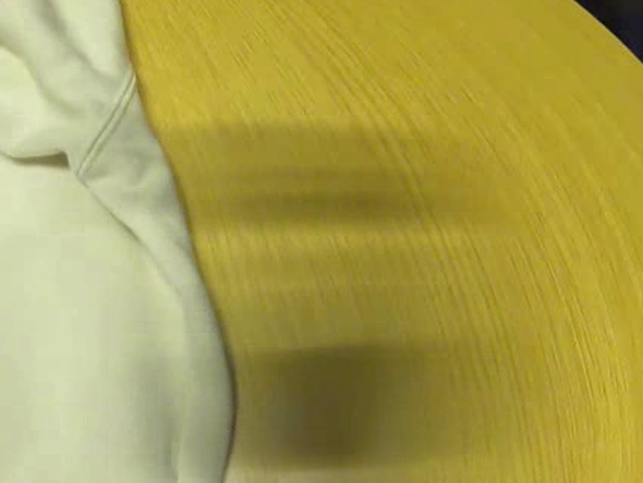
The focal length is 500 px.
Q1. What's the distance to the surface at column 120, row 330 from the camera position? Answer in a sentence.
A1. The distance between the lens and the surface at column 120, row 330 is 14.2 centimeters.

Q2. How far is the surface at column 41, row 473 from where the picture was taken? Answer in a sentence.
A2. The surface at column 41, row 473 sits 11.1 centimeters from the camera.

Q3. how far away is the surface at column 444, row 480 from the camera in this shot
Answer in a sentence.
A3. The estimated depth of the surface at column 444, row 480 from the camera is 15.0 centimeters.

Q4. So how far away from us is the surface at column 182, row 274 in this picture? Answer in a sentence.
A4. Looking through the camera, the surface at column 182, row 274 is about 15.5 centimeters away.

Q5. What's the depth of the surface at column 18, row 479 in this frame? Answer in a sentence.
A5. The camera depth at the surface at column 18, row 479 is 10.8 centimeters.

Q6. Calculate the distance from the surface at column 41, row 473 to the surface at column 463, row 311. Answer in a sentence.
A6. The actual distance between the surface at column 41, row 473 and the surface at column 463, row 311 is close to 16.1 centimeters.

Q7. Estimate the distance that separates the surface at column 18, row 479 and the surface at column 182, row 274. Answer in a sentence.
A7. As the crow flies, the surface at column 18, row 479 to the surface at column 182, row 274 is 9.3 centimeters.

